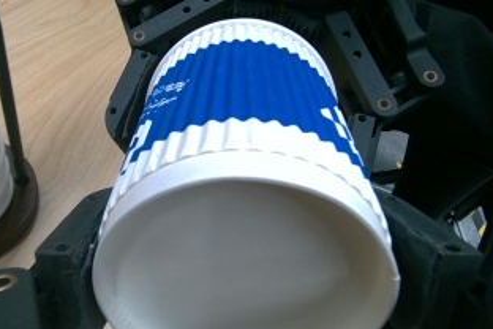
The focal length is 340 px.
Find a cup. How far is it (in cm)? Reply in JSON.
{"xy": [245, 272], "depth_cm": 6.8}
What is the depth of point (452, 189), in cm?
39.8
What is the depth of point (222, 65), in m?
0.082
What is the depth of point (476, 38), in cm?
24.5
